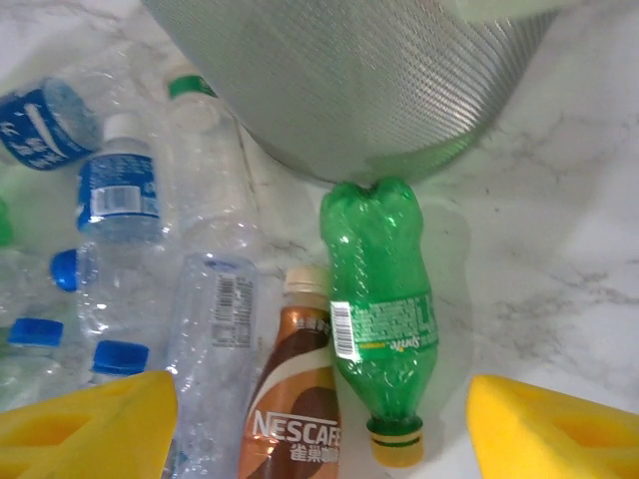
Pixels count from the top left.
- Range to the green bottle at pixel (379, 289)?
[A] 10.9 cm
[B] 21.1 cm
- B
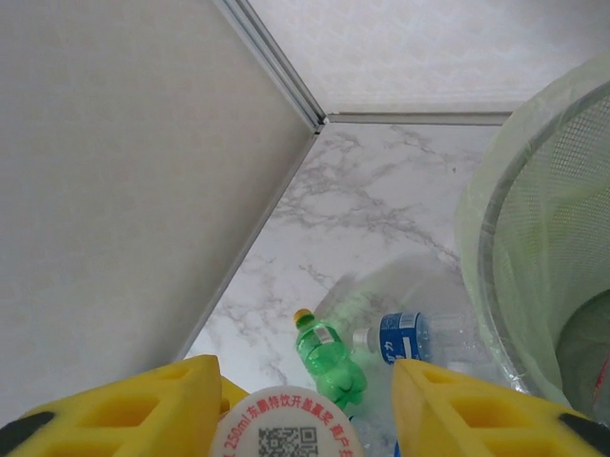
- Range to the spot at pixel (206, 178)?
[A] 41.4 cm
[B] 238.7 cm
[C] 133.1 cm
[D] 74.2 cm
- D
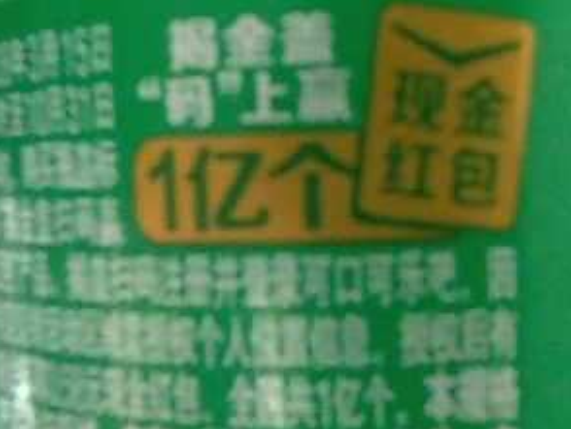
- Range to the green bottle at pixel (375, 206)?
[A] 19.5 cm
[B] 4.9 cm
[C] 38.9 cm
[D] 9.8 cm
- B
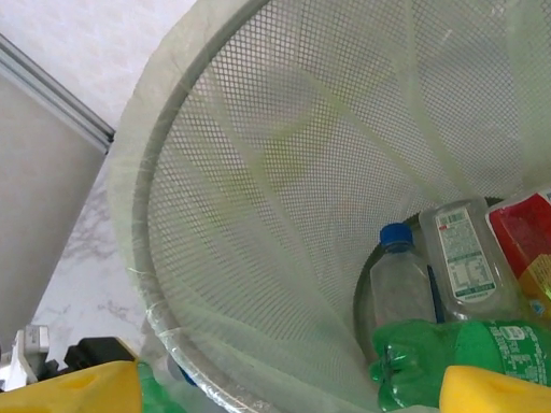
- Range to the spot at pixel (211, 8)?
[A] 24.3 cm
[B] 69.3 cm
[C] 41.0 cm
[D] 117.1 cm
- A
